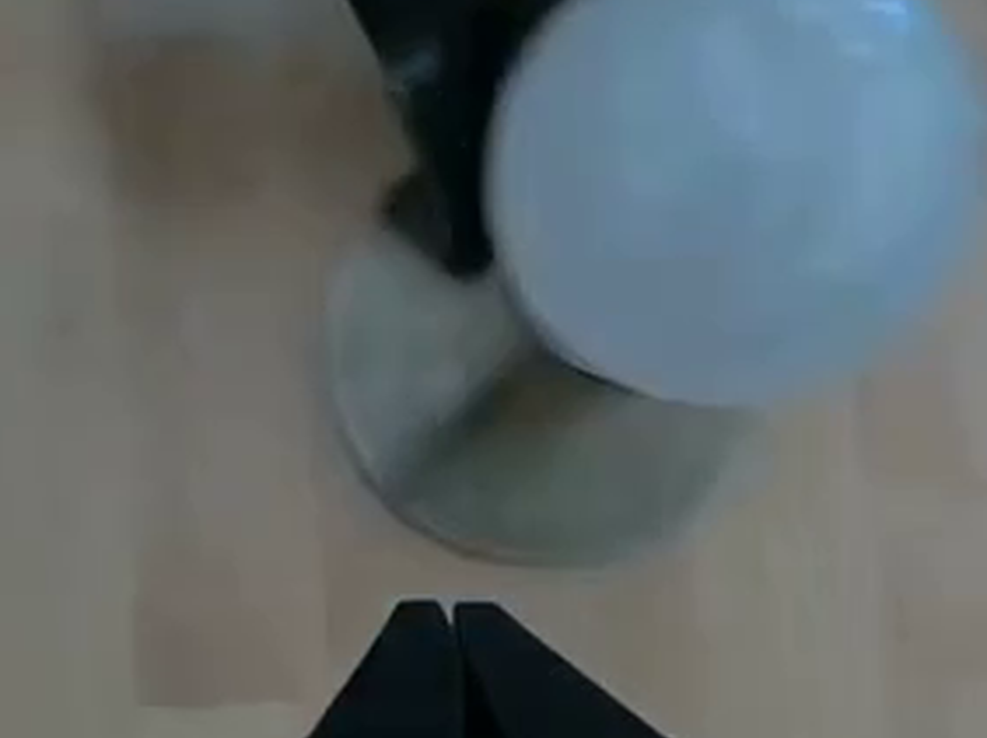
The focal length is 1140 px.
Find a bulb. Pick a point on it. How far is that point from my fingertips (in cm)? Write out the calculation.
Where the fingertips would meet: pixel (447, 636), depth ≈ 10.9 cm
Bulb: pixel (740, 138), depth ≈ 13.2 cm
Ahead = object depth - fingertip depth = 13.2 - 10.9 = 2.3 cm
Right of the fingertips ≈ 3.7 cm
Down from the fingertips ≈ -5.4 cm
Total distance = sqrt(ahead^2 + right^2 + down^2) = sqrt(2.3^2 + 3.7^2 + (-5.4)^2) = 6.9 cm
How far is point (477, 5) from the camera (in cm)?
22.2
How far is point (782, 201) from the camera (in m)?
0.132
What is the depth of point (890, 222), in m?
0.133
